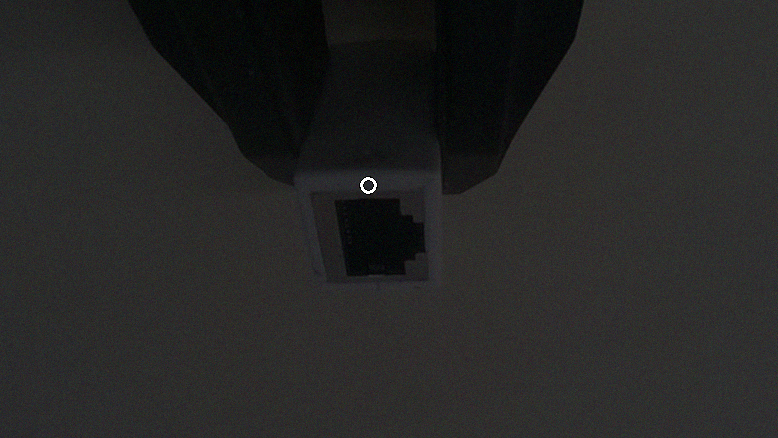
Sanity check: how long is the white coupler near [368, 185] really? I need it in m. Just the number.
0.036
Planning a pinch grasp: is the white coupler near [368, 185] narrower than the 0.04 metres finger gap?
yes
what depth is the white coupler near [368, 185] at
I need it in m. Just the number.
0.073
